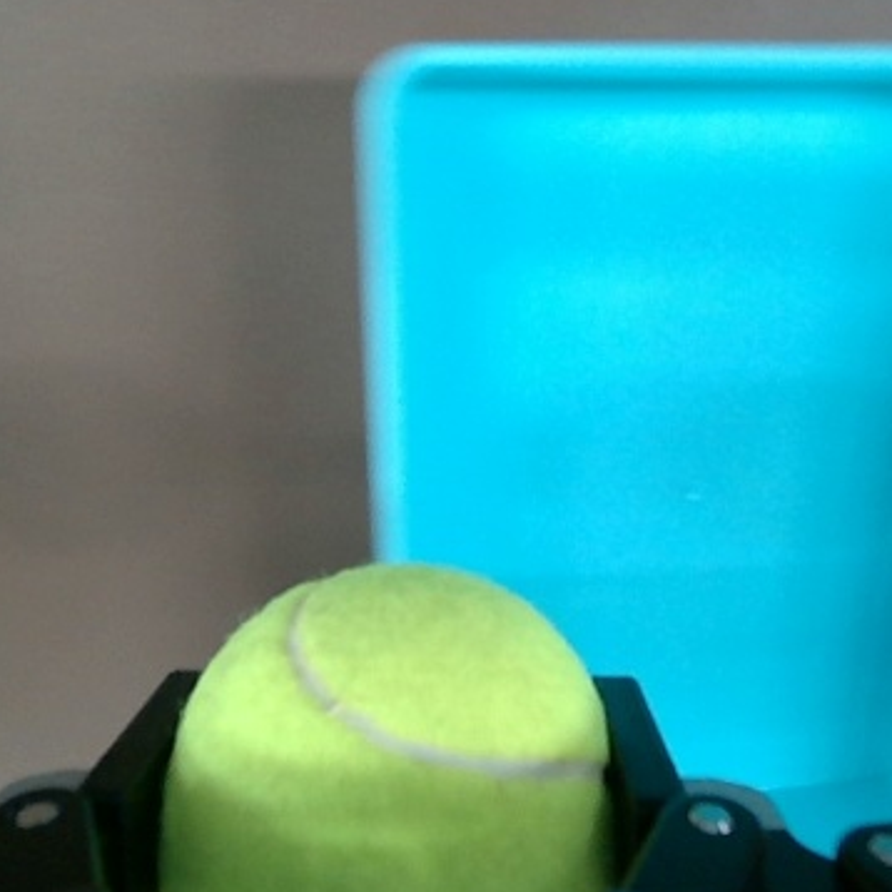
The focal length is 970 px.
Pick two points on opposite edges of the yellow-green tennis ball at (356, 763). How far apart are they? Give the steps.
Physical span ≈ 5.9 cm
Edges: (170, 763), (609, 763)
Apparent span = 609 − 170 = 439 px
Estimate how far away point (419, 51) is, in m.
0.321
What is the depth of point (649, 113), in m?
0.340
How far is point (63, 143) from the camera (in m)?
0.316
